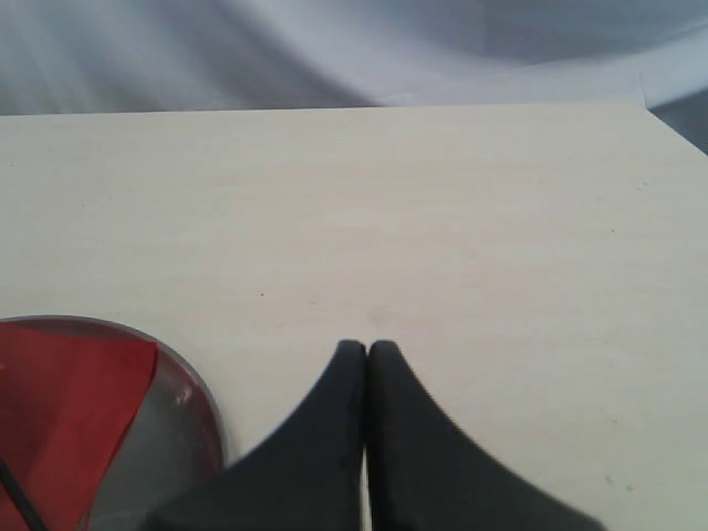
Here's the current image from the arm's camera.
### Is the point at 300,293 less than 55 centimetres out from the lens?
Yes.

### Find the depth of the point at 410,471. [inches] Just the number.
3

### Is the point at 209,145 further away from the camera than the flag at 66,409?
Yes.

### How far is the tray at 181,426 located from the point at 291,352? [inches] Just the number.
3

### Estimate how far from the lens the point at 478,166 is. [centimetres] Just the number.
52

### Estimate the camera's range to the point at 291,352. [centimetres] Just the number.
34

